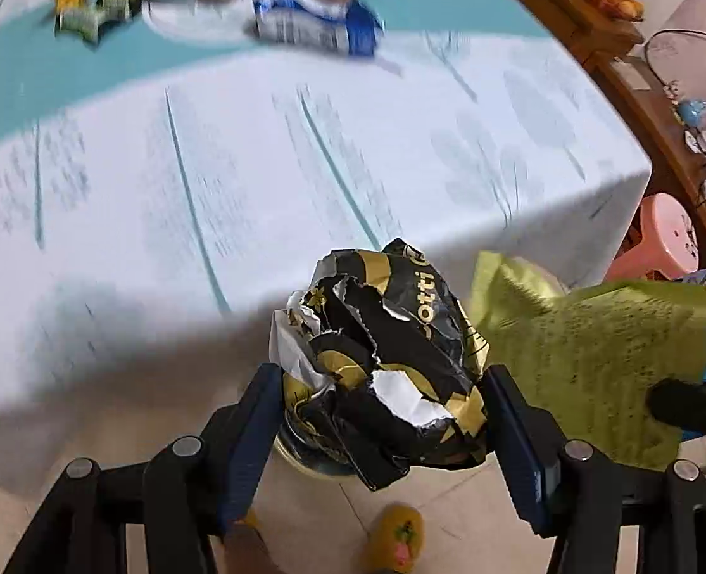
How far is the yellow slipper at (396, 542) beyond the table at (266, 175) as seen from the camera?
=> 473mm.
How far is the blue-and-white packet at (316, 26) from where the picture was taken?
=> 226mm.
From where this photo was taken, how far away is pixel (477, 150)?
=> 241mm.
